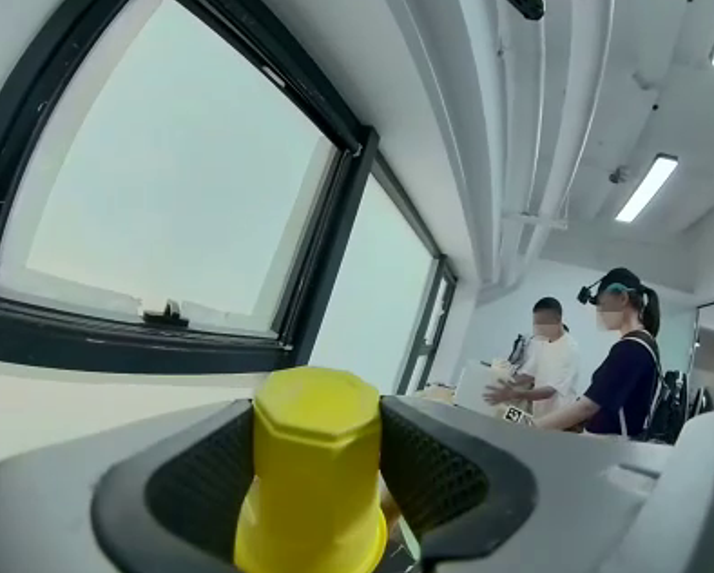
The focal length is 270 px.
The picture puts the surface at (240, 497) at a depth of 8.9 cm.
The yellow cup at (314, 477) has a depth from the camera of 9.5 cm.
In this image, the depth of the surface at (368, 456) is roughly 10.4 cm.
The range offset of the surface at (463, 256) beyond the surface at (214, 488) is 228.4 cm.
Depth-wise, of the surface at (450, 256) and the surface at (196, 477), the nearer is the surface at (196, 477).
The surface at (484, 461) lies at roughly 6.7 cm from the camera.
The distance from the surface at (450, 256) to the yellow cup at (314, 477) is 258.2 cm.
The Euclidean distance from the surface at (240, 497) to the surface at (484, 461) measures 9.1 cm.
